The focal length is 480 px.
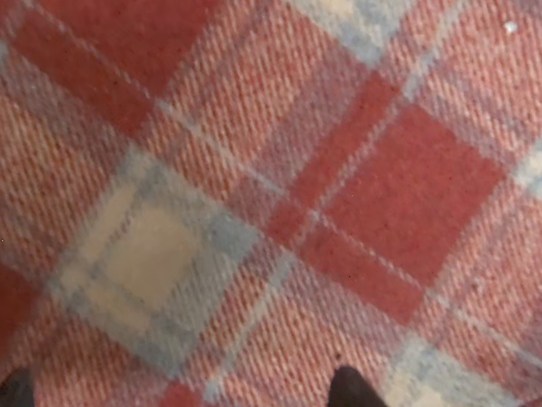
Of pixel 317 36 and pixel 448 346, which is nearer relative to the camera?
pixel 317 36

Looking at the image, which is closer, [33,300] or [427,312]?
[33,300]

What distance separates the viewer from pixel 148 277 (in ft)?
0.420

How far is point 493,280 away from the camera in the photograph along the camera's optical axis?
151 mm

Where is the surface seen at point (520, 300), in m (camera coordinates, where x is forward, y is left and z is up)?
(0.154, -0.067, -0.023)

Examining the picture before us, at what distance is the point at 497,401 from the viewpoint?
0.514 ft

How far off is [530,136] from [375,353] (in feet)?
0.226

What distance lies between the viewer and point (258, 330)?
0.140 m

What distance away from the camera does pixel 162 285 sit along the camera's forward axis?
0.130 meters

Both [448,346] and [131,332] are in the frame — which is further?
[448,346]

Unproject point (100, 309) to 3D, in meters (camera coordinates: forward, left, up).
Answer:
(0.127, 0.046, -0.026)

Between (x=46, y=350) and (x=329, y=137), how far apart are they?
0.091m

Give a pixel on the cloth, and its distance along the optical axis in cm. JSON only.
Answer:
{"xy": [184, 36], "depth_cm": 11.0}

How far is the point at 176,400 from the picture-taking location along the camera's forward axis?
0.455 feet

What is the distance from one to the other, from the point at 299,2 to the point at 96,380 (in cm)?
10.7

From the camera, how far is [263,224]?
0.431 ft

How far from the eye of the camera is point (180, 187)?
12.3 centimetres

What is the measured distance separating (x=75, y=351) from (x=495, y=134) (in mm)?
124
